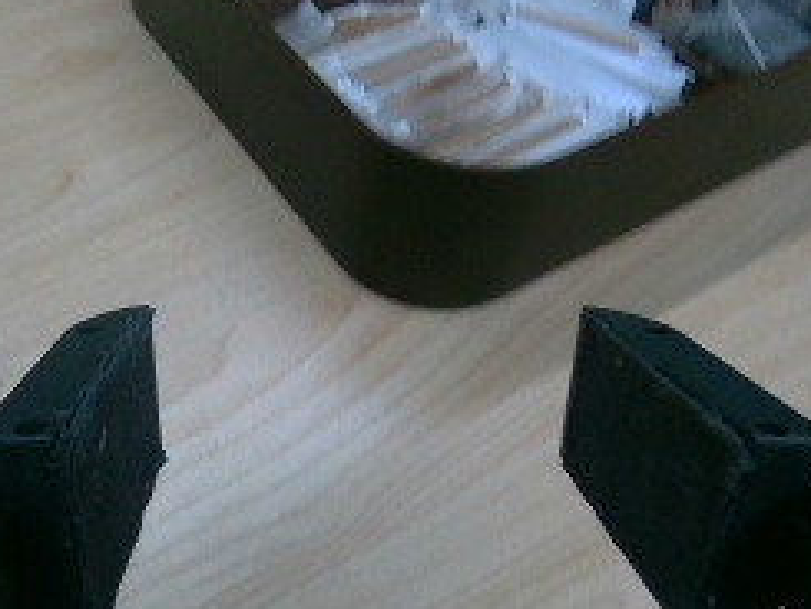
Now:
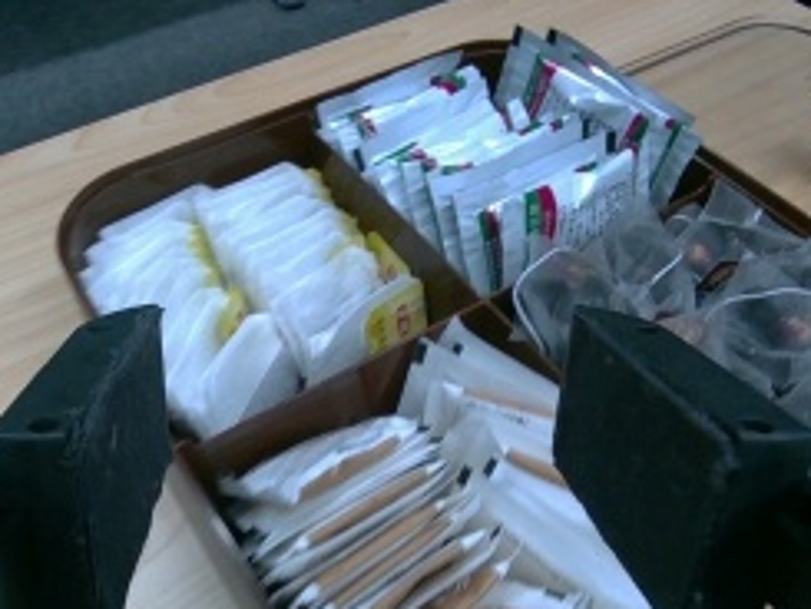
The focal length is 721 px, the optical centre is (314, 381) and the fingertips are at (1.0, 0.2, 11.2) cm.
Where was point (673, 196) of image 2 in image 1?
out of view
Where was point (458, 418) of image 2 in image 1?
out of view
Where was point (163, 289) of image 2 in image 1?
out of view
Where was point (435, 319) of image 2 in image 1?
out of view
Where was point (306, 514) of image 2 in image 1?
[340, 47]
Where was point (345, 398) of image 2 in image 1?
out of view
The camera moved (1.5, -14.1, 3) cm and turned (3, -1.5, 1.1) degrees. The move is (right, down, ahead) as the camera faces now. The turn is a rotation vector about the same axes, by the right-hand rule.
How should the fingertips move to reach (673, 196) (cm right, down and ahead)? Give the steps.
Same point in image 1: out of view, so can't triangulate
Estimated depth ~ 31.0 cm
Right of the camera ~ 15.6 cm
Down from the camera ~ -8.0 cm
From the fingertips = (right, down, depth) - fingertips = (15.6, -8.0, 31.0) - (1.0, 0.2, 11.2) = (14.6, -8.2, 19.8) cm
Between the fingers? no
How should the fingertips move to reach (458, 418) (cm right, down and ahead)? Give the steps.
Same point in image 1: out of view, so can't triangulate
Estimated depth ~ 24.0 cm
Right of the camera = (x - centre x) * depth / focal length = (458 - 314) * 24.0 / 721 = 4.8 cm
Down from the camera = (y - centre y) * depth / focal length = (418 - 381) * 24.0 / 721 = 1.2 cm
From the fingertips = (right, down, depth) - fingertips = (4.8, 1.2, 24.0) - (1.0, 0.2, 11.2) = (3.8, 1.0, 12.8) cm
Between the fingers? no
